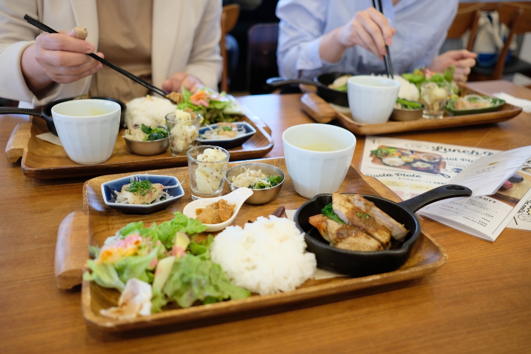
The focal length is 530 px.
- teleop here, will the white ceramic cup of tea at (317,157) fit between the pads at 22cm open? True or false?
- true
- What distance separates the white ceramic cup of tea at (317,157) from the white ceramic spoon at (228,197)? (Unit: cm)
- 11.0cm
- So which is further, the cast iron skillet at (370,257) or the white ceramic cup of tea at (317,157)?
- the white ceramic cup of tea
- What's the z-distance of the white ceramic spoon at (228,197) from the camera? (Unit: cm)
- 60.0cm
